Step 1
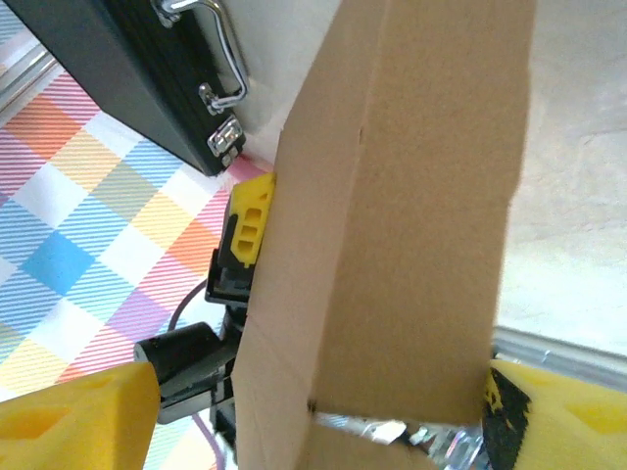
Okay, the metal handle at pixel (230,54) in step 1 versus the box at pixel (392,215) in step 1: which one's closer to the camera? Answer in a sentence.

Comparing the metal handle at pixel (230,54) in step 1 and the box at pixel (392,215) in step 1, the smaller distance from the camera belongs to the box.

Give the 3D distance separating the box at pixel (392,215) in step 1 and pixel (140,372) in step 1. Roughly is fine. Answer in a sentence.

The straight-line distance between the box at pixel (392,215) in step 1 and pixel (140,372) in step 1 is 66 mm.

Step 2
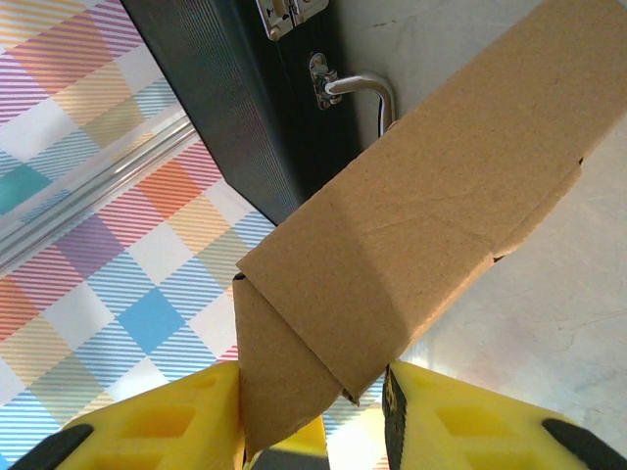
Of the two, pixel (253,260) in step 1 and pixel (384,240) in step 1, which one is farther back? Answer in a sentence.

Measured from the camera, the farther of pixel (253,260) in step 1 and pixel (384,240) in step 1 is pixel (253,260) in step 1.

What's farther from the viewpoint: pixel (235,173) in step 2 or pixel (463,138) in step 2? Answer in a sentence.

Looking at pixel (235,173) in step 2 and pixel (463,138) in step 2, the one further back is pixel (235,173) in step 2.

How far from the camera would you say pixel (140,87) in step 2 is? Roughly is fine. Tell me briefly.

Pixel (140,87) in step 2 sits 561 mm from the camera.

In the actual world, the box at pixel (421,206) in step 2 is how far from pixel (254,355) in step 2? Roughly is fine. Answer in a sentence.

The segment joining the box at pixel (421,206) in step 2 and pixel (254,355) in step 2 has a length of 54 mm.

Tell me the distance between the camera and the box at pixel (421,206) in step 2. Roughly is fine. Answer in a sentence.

The box at pixel (421,206) in step 2 has a depth from the camera of 97 mm.

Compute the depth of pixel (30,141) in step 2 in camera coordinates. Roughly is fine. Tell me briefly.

Pixel (30,141) in step 2 is at a depth of 499 mm.

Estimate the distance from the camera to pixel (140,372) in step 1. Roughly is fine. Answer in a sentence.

In camera coordinates, pixel (140,372) in step 1 has a depth of 86 mm.

